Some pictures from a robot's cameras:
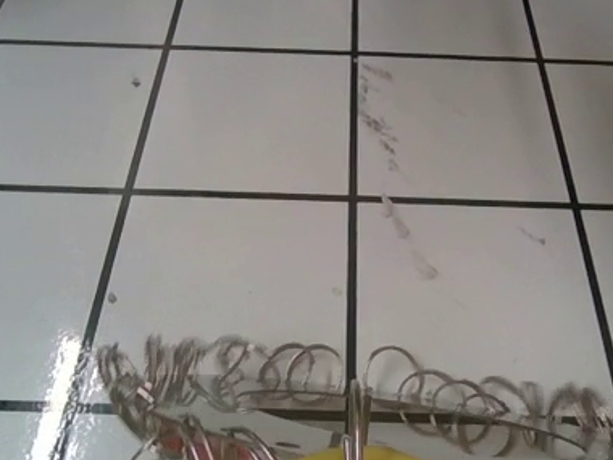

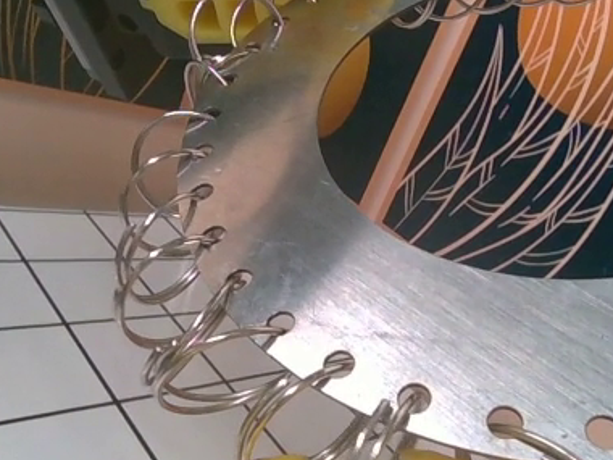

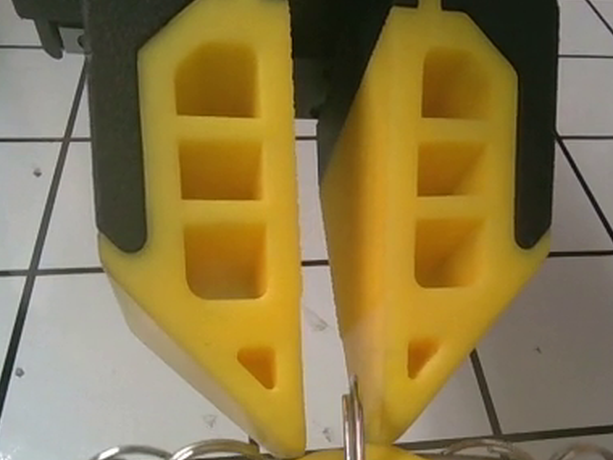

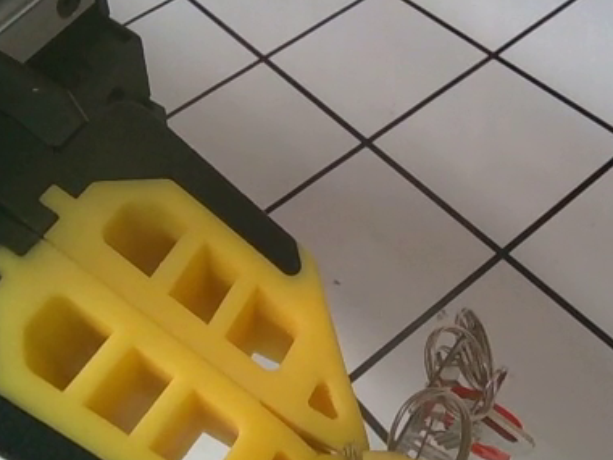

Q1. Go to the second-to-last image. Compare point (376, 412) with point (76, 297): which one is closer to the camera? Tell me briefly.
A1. Point (376, 412) is nearer.

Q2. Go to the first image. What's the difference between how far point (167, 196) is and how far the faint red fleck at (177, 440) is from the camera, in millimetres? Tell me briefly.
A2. 65 millimeters farther.

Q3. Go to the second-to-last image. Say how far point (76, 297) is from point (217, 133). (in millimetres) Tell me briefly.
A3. Roughly 234 millimeters.

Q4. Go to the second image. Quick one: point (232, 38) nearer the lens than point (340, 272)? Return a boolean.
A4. false

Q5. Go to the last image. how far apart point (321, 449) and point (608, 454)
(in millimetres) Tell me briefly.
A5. roughly 186 millimeters

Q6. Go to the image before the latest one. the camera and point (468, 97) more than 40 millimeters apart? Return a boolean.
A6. true

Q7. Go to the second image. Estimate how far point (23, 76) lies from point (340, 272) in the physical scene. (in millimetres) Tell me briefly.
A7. My estimate is 703 millimeters.

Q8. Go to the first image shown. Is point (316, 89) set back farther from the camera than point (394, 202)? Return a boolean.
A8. true

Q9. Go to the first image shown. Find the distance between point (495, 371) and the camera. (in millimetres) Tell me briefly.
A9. Close to 233 millimeters.

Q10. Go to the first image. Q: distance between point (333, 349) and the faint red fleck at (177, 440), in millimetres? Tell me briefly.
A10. Best guess: 64 millimeters.

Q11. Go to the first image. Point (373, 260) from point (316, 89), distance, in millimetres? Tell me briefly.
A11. Best guess: 106 millimeters.

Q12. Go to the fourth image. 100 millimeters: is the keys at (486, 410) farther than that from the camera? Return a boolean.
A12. true

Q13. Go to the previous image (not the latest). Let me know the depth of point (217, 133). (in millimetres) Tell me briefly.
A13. Point (217, 133) sits about 85 millimeters away.

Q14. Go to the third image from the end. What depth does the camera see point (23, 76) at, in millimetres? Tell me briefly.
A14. That's 704 millimeters.

